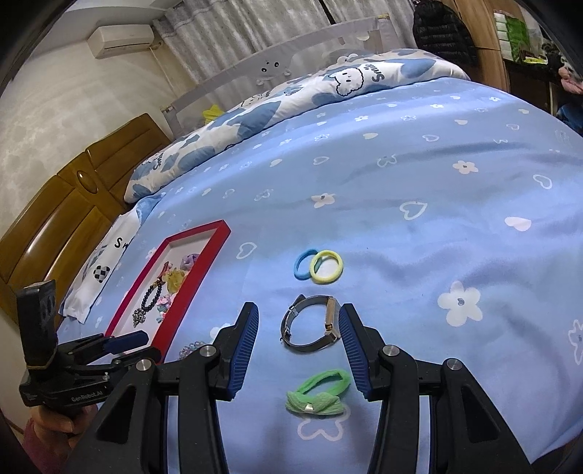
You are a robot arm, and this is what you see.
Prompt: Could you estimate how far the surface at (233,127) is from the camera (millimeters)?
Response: 921

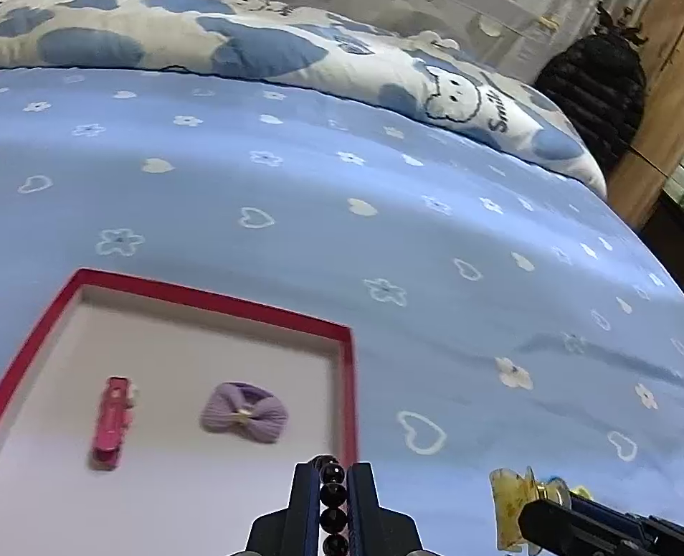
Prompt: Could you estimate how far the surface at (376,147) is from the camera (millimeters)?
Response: 743

